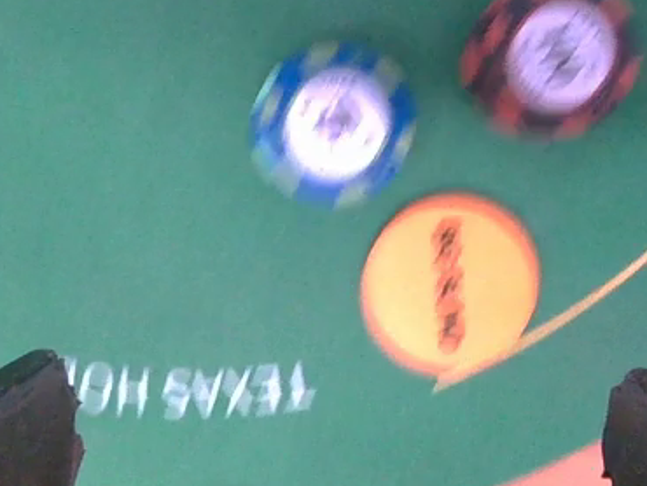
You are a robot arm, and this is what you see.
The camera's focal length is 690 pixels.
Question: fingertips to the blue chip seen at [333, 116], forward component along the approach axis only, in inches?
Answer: Approximately 3.8 inches.

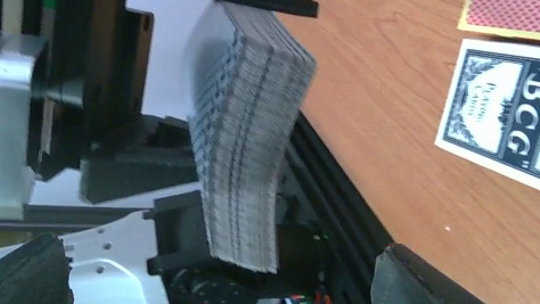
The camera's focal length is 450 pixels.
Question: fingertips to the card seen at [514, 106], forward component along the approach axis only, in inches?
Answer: Approximately 5.0 inches.

